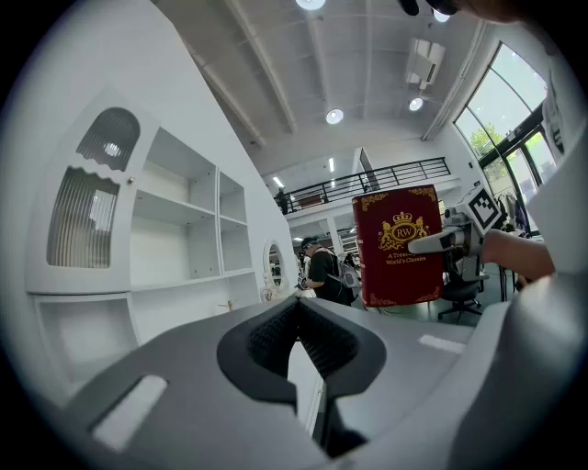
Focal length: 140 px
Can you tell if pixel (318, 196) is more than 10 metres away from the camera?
No
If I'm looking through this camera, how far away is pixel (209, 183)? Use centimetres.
~68.3 centimetres
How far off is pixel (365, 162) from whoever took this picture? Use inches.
~181.2 inches
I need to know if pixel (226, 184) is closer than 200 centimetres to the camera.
Yes
